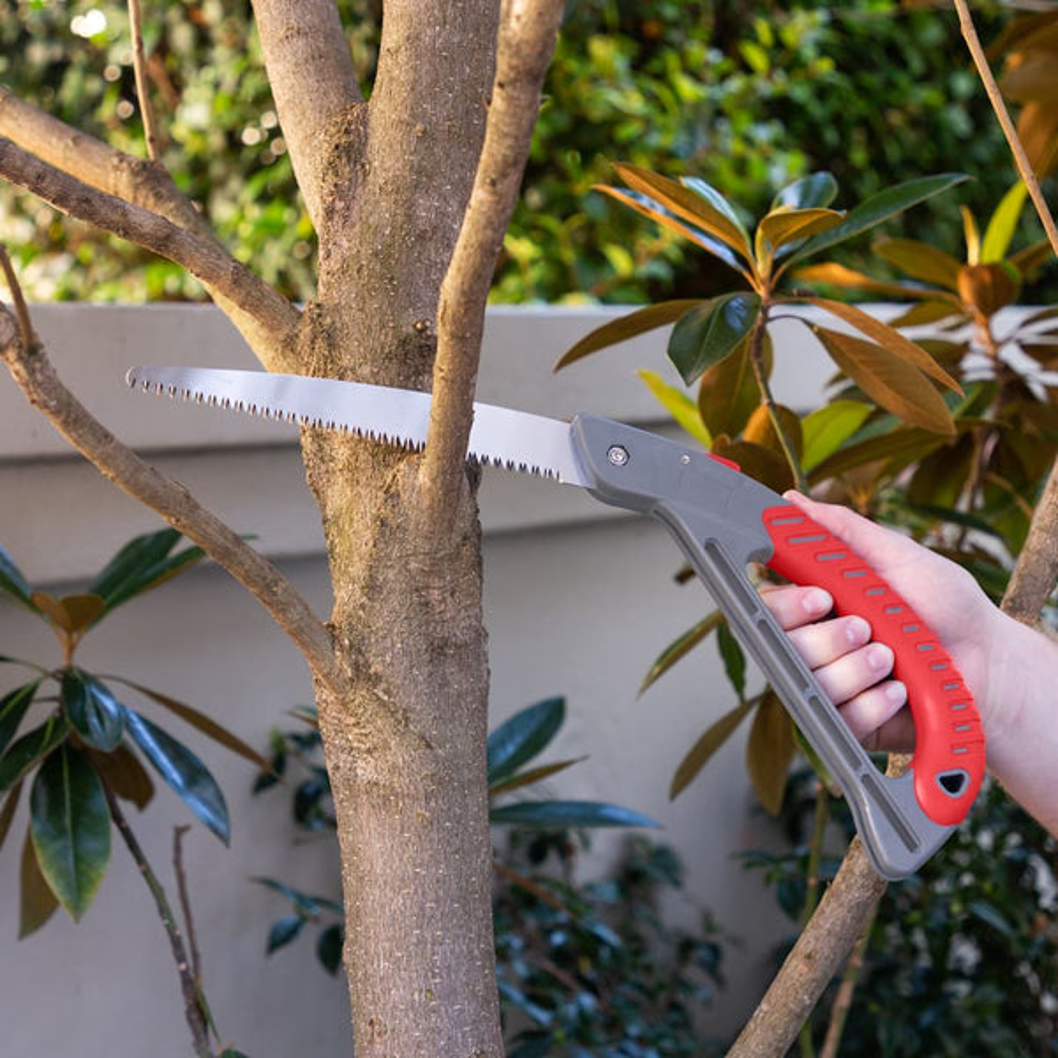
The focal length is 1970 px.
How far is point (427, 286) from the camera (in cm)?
79.2
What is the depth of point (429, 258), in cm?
79.3
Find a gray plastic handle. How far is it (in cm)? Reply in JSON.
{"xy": [720, 565], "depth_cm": 80.3}
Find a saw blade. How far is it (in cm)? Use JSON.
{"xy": [372, 413], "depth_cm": 75.5}
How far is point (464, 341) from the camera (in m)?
0.666
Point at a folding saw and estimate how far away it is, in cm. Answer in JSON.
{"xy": [720, 558], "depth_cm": 80.3}
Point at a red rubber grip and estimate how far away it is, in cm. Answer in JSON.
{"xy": [912, 663], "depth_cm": 82.3}
